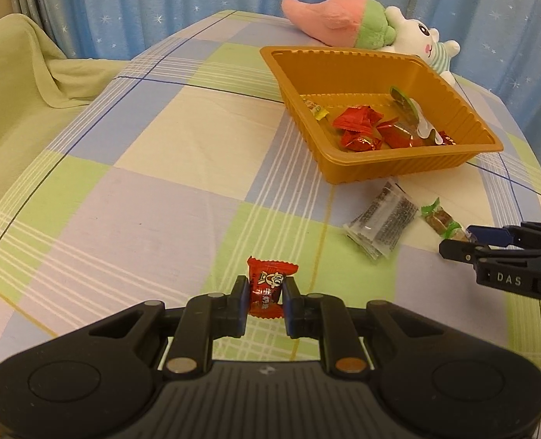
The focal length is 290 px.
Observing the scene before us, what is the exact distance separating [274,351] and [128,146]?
25.7 centimetres

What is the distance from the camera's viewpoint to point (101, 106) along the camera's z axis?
0.329m

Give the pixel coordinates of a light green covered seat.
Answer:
[7,99]

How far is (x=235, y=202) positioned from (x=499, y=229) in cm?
26.0

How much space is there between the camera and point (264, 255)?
23.2cm

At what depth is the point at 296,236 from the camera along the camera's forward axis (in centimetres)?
24.6

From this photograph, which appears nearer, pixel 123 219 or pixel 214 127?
pixel 123 219

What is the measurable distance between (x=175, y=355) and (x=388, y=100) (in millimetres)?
445

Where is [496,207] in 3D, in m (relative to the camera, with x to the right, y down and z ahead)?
(0.304, -0.013, 0.300)

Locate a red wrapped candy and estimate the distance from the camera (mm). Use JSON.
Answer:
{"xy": [268, 291], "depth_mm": 153}

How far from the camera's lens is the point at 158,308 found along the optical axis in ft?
0.294

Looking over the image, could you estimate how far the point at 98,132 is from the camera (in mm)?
298

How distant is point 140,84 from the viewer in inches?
14.31

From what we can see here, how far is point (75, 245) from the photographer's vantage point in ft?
0.701

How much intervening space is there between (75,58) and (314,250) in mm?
1255

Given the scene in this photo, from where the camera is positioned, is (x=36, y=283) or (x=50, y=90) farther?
(x=50, y=90)

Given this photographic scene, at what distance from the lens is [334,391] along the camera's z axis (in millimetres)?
53

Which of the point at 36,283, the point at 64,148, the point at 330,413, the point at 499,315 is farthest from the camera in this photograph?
the point at 64,148

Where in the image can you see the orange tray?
[410, 163]

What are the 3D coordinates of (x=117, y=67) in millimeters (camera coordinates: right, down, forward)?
(-497, -493, 752)
